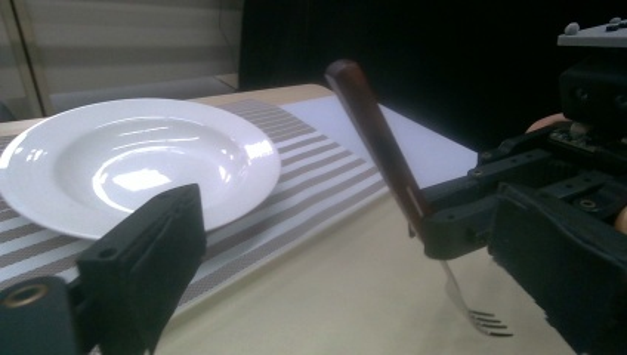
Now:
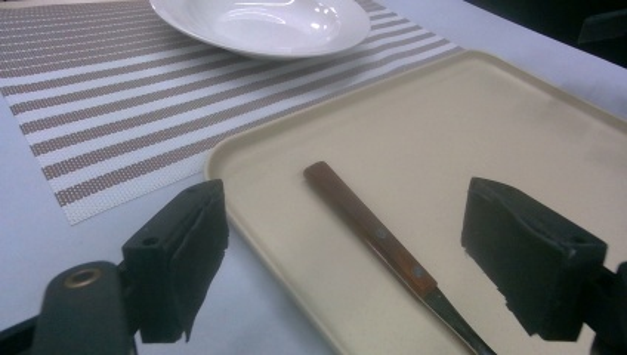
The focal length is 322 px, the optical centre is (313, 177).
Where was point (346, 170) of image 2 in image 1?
out of view
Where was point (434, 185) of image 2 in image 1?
out of view
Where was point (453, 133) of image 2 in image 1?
[366, 320]
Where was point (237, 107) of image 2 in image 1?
hidden
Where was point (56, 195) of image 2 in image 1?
out of view
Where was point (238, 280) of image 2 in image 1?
out of view
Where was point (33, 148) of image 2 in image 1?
out of view
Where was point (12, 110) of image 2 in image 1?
out of view
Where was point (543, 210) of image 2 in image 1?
on the gripper
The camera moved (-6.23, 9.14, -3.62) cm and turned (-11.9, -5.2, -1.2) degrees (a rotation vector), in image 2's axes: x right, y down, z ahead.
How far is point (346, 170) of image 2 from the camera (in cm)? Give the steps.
In image 1: out of view, so can't triangulate
Estimated depth ≈ 22.1 cm
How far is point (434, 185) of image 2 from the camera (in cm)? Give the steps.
In image 1: out of view, so can't triangulate
Estimated depth ≈ 22.7 cm
